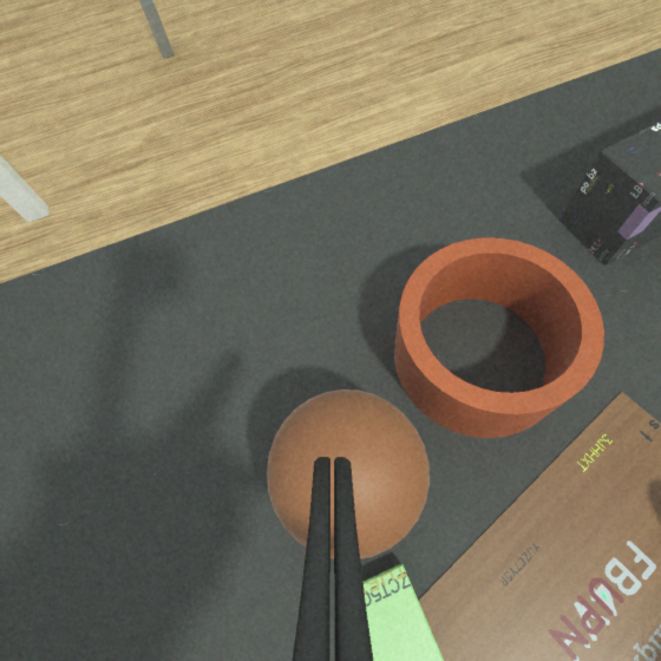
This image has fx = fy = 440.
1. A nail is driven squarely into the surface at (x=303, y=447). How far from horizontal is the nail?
Approx. 64 degrees
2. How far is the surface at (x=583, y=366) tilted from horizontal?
Approx. 0 degrees
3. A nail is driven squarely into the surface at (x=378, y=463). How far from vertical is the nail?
Approx. 23 degrees
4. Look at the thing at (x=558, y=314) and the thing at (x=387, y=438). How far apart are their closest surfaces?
Approx. 18 mm
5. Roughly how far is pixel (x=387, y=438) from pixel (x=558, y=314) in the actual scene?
Approx. 123 mm
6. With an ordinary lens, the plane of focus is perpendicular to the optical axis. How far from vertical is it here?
Approx. 64 degrees
